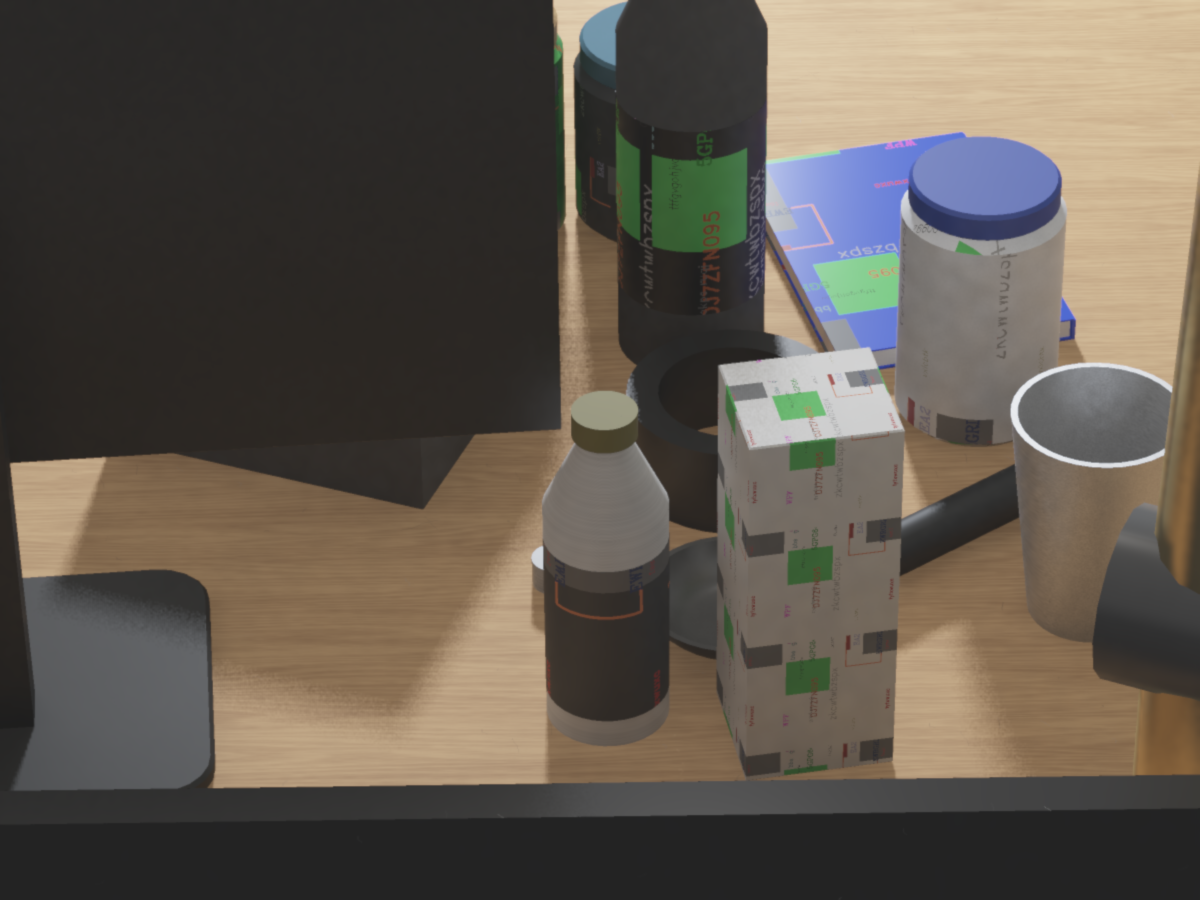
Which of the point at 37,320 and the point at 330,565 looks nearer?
the point at 37,320

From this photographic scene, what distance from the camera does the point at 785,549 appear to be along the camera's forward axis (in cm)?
200.2

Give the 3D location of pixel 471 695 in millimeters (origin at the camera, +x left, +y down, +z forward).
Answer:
(60, 115, 2129)

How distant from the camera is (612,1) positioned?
104.00 inches

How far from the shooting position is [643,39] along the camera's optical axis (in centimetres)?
223.0

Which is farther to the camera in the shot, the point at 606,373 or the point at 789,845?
the point at 606,373

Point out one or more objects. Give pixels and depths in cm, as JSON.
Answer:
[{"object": "box", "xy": [808, 561], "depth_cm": 200.8}, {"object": "cup", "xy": [1082, 481], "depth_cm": 208.8}]

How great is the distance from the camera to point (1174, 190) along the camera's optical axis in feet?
8.113

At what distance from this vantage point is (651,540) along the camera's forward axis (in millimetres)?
2039

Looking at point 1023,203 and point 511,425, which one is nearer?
point 511,425

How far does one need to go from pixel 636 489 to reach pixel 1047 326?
12.34 inches

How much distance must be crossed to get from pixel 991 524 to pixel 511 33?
1.373 ft

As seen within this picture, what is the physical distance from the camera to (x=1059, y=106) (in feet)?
8.345

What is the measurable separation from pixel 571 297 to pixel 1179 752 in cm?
57.5

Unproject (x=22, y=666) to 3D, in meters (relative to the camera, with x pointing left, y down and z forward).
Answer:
(0.264, 0.099, 2.077)

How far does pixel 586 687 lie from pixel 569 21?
0.651m

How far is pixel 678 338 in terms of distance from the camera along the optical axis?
2.280m

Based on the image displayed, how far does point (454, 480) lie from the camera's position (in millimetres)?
2266
